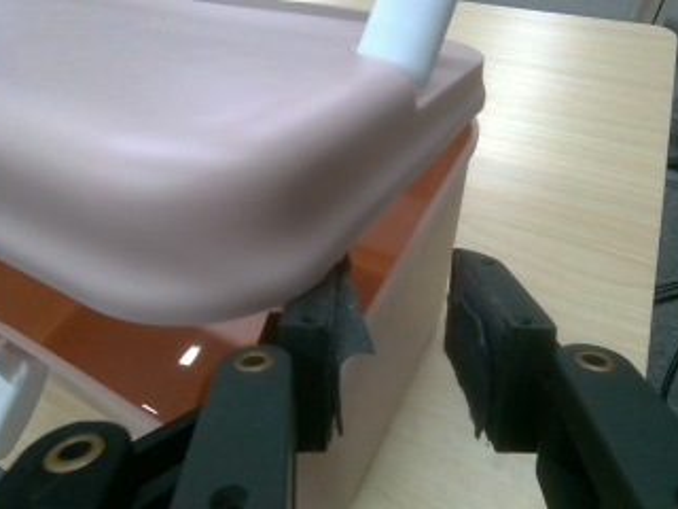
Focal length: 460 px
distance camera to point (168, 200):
70 mm
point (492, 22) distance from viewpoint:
490 mm
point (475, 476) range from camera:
210 mm
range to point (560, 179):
327 mm
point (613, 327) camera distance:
249 mm
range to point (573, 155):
340 mm
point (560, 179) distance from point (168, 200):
320 mm
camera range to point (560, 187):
321 mm
